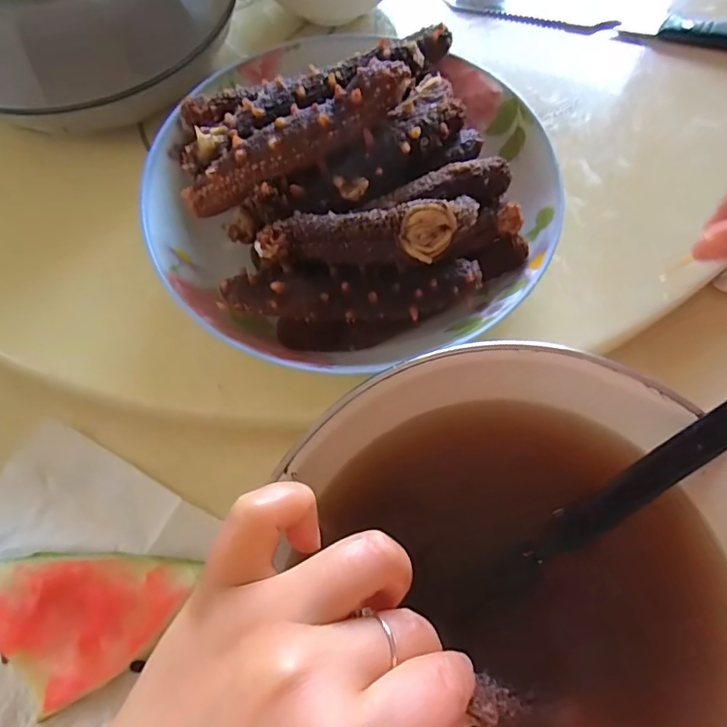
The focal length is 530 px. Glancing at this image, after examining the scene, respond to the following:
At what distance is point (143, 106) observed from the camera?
12.58 inches

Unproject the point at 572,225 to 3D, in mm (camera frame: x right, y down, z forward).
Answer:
(113, -75, 288)

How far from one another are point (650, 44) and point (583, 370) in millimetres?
252

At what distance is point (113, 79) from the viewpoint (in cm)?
25.8

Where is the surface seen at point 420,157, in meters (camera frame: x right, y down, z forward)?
(0.025, -0.091, 0.232)

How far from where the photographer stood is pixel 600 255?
0.280m

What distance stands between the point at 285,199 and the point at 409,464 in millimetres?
125

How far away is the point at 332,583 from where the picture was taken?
0.490 ft

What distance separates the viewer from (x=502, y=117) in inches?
10.92

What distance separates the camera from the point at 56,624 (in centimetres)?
23.2

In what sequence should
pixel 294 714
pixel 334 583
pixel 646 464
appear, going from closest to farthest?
1. pixel 294 714
2. pixel 334 583
3. pixel 646 464

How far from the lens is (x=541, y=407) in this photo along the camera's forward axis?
0.741ft

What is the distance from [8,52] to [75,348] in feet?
0.461

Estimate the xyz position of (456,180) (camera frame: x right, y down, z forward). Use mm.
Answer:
(41, -80, 230)

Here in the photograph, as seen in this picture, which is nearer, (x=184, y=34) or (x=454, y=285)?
(x=454, y=285)

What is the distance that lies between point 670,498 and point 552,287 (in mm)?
113

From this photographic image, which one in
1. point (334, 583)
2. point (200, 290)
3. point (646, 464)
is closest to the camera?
point (334, 583)

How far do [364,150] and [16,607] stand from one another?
25.1 centimetres

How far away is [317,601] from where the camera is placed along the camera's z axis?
146mm

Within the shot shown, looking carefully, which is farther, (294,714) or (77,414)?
(77,414)

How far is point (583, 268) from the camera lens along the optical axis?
0.913 feet

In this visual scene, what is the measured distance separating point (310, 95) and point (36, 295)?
179 millimetres

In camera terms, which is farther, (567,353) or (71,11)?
(71,11)
